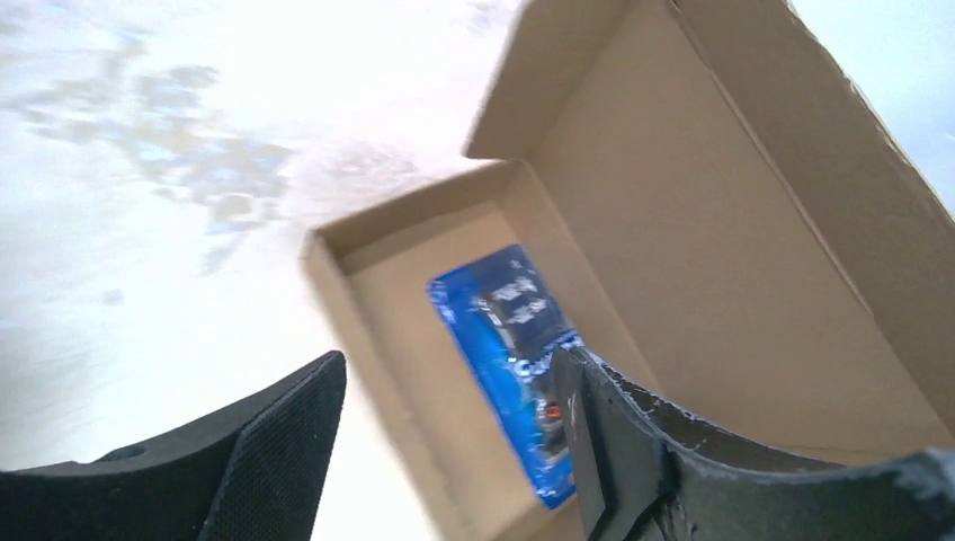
1. how far in front of the tool tip is the blue razor package @ (496, 304), along the approach
A rough figure will do.
~17 cm
2. How much left-right adjustment before the fingers are lined up with the box @ (707, 192)? A rough figure will do.
12 cm right
3. Project the fingertip-to-box @ (707, 192) vector onto the approach axis: how long is it? A rough figure will do.
~12 cm
4. hmm, the blue razor package @ (496, 304)... left of my hand or right?
right
